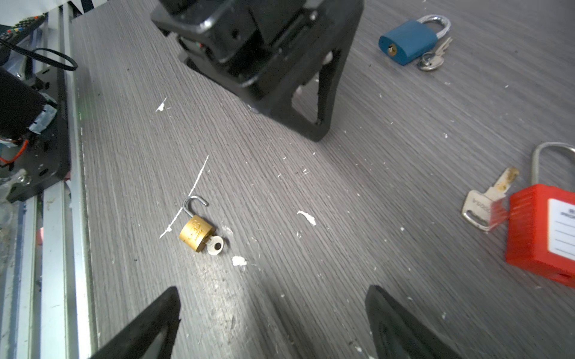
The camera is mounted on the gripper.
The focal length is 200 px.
Horizontally, the silver key at <216, 245> is offset from the gripper to the left.
The depth of the silver key at <216, 245> is 15.7 cm.
Along the gripper's pointing direction, the loose key at <487, 202> lies ahead of the fingertips by 5.4 cm.
Relative to my fingers, the loose key at <487, 202> is on my right.
